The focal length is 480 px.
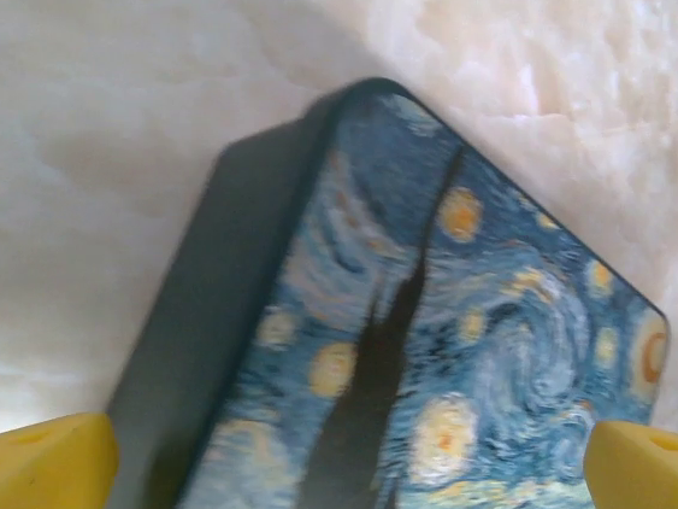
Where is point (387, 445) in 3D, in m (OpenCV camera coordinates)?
(0.011, 0.042, 0.104)

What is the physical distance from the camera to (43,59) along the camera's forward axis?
128 mm

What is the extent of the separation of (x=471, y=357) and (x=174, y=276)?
0.286ft

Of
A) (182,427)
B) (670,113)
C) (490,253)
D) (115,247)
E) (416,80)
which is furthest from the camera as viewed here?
(670,113)

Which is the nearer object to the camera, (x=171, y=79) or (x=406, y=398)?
(x=406, y=398)

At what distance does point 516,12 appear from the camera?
23.4cm

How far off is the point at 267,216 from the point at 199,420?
0.137 feet

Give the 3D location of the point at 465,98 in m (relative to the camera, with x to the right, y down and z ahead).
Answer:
(0.058, -0.071, 0.217)

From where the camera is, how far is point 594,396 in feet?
0.499

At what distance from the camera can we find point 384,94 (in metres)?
0.098

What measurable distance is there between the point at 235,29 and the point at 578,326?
5.68 inches

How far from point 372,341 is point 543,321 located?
0.201 feet

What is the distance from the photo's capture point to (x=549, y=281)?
133mm

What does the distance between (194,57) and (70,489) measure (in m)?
0.123

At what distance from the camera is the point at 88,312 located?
137 millimetres

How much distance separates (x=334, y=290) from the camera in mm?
93

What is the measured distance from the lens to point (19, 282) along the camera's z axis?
0.127 metres

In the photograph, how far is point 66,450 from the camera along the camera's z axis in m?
0.079

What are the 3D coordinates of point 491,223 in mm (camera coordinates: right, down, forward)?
(38, -8, 117)

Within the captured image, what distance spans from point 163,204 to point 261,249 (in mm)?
66

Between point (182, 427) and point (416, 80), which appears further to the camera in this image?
point (416, 80)

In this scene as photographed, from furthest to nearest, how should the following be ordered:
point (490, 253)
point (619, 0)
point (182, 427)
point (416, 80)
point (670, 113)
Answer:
point (670, 113) → point (619, 0) → point (416, 80) → point (490, 253) → point (182, 427)
